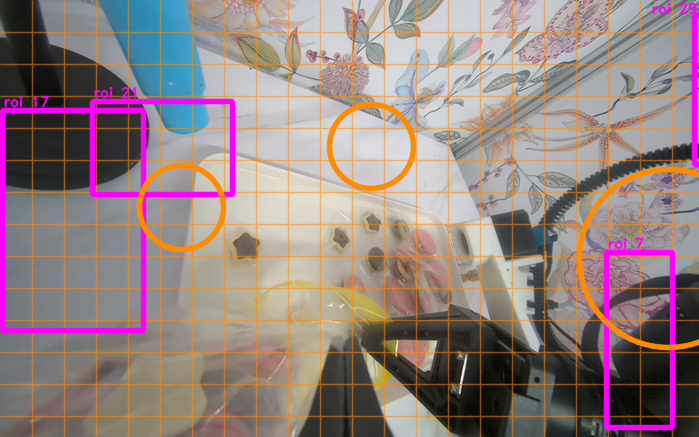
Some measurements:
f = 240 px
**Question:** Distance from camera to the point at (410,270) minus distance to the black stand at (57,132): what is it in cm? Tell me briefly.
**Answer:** By about 16.8 cm.

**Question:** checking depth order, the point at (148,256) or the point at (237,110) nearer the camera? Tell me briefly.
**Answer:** The point at (148,256), it seems.

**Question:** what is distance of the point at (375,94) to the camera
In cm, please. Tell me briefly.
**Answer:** It's about 48.0 cm away.

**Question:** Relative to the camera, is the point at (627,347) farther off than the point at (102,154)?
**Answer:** No.

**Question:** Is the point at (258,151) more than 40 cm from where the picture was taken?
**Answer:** No.

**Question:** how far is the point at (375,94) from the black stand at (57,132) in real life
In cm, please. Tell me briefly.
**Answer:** Best guess: 43.6 cm.

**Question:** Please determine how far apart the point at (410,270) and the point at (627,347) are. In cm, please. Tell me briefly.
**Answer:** That's roughly 20.8 cm.

